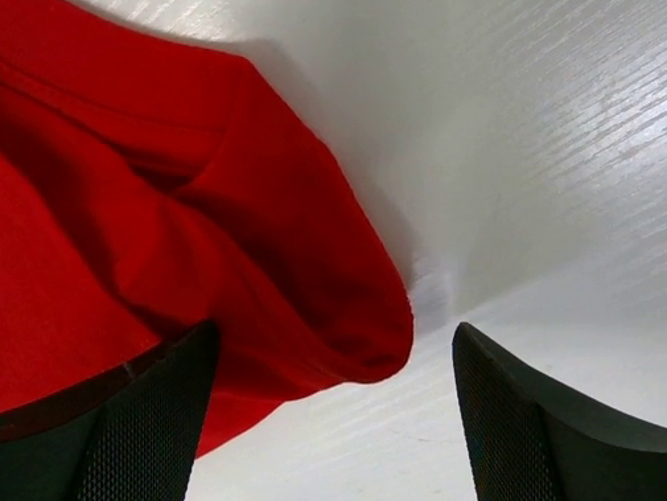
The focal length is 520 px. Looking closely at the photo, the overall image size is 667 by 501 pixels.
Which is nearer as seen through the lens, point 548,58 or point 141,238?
point 548,58

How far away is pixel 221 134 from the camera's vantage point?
5.11 inches

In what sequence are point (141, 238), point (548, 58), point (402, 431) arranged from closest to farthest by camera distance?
point (548, 58) → point (141, 238) → point (402, 431)

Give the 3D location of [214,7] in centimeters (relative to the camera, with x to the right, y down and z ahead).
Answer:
(-2.7, -5.6, 12.1)

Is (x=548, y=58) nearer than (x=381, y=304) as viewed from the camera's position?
Yes

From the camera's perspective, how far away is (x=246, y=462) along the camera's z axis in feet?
0.657

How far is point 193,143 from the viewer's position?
13.1 centimetres

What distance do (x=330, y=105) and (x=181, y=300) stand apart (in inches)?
2.64

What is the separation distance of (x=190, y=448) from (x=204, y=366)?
0.070 feet

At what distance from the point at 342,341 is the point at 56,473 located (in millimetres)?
85

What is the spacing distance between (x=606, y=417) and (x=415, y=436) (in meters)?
0.114

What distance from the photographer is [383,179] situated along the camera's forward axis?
0.137 m

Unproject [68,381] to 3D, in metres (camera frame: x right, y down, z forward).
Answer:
(-0.084, 0.041, 0.165)

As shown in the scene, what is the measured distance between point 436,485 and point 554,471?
0.138 m

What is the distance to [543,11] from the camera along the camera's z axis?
0.374ft

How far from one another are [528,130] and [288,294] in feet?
0.248

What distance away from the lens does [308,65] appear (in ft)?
0.410

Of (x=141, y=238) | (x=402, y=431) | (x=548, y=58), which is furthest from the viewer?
(x=402, y=431)

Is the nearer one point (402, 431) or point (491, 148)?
point (491, 148)

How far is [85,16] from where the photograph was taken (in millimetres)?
123

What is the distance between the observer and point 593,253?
0.465ft

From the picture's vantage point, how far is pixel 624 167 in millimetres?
129

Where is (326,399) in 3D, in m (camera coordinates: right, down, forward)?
(-0.002, 0.052, 0.179)
